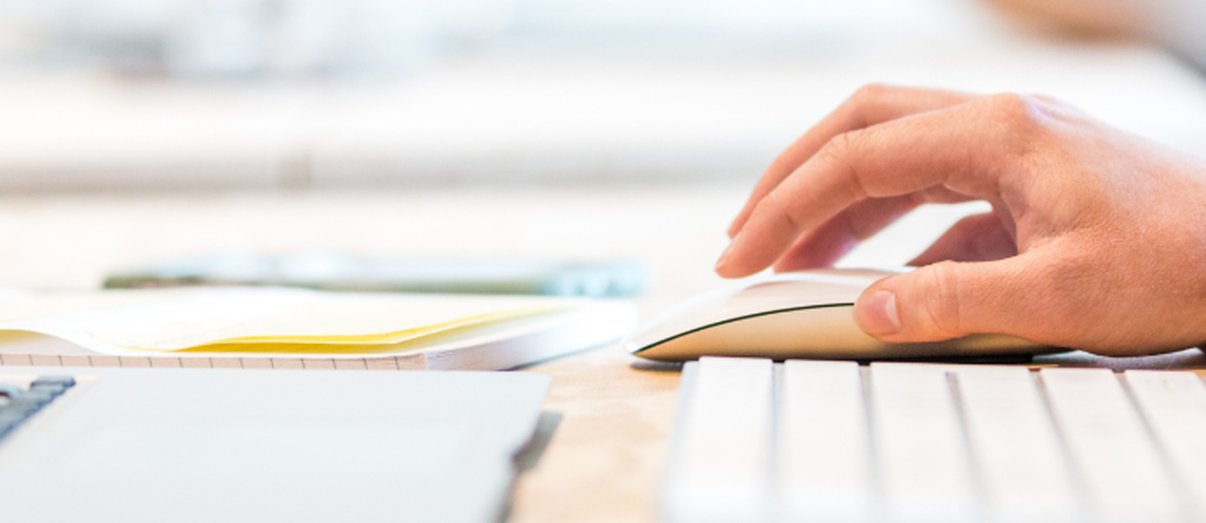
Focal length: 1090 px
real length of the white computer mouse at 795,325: 10.8 cm
